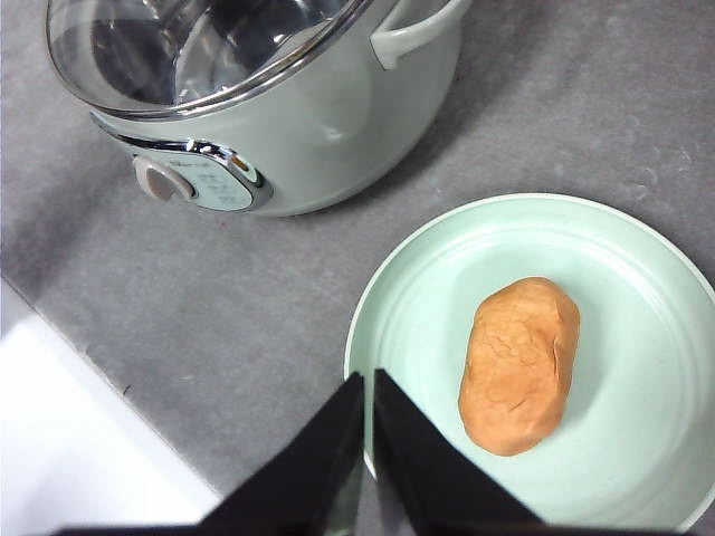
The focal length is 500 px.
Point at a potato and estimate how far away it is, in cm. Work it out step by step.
Location: (525, 332)
Edges: (503, 455), (534, 277)
Span in the image = √((534 - 503)² + (455 - 277)²) = 181 px
Actual span ≈ 8.9 cm
Distance from the camera = focal length · actual span / span in the image = 500 · 8.9 / 181 = 24.6 cm
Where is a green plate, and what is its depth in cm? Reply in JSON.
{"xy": [627, 460], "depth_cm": 25.8}
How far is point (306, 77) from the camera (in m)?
0.247
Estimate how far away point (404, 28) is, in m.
0.247
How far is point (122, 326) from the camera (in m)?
0.394
